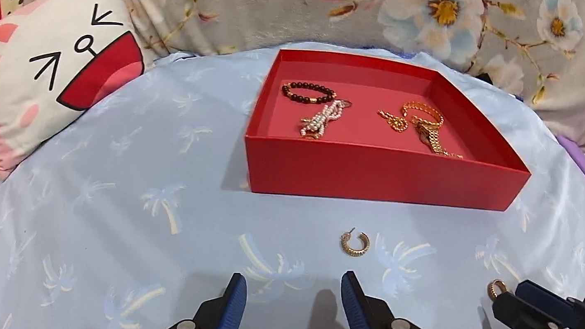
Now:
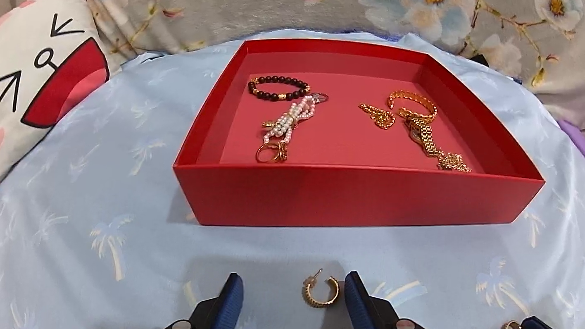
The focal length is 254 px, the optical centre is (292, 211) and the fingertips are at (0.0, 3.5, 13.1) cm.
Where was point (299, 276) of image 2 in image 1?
[336, 233]
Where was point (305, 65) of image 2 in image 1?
[331, 75]
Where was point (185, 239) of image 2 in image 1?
[239, 200]
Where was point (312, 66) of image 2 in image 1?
[337, 76]
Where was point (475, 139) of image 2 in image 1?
[475, 144]
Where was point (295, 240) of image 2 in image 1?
[330, 206]
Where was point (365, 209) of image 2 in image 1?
[387, 185]
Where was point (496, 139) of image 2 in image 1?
[494, 144]
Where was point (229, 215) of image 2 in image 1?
[279, 183]
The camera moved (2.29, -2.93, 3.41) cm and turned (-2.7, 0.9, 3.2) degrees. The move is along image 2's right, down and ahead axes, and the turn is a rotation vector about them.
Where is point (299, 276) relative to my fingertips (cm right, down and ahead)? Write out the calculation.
Same point in image 1: (336, 233)
Lens distortion: small
Without the rotation = (336, 233) rotated by (2.7, -0.9, -3.2) degrees = (333, 219)
Shift in y = 219 - 276 = -57 px
Pixels from centre = 219 - 211 = 8 px
Depth = (focal length * move down - pixels from centre * move ahead) / shift = (254 * (-2.93) - 8 * 3.41) / (-57) = (-744.22 - 27.28) / (-57) = -771.5 / (-57) = 13.5 cm
Right of the camera = (x - centre x) * depth / focal length = (299 - 292) * 13.5 / 254 = 0.4 cm
Down from the camera = (y - centre y) * depth / focal length = (276 - 211) * 13.5 / 254 = 3.5 cm
From the fingertips = (right, down, depth) - fingertips = (0.4, 3.5, 13.5) - (0.0, 3.5, 13.1) = (0.4, 0.0, 0.4) cm
Is that point where the fingertips would close? yes
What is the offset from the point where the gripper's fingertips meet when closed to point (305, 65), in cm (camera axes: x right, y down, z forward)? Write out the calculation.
Same point in image 1: (331, 75)
Lens distortion: too large to triangulate
Depth by eye: about 28.1 cm
Right of the camera: about 1.6 cm
Down from the camera: about -18.2 cm
From the fingertips = (right, down, depth) - fingertips = (1.6, -18.2, 28.1) - (0.0, 3.5, 13.1) = (1.6, -21.7, 15.0) cm
Is that point where the fingertips would close? no
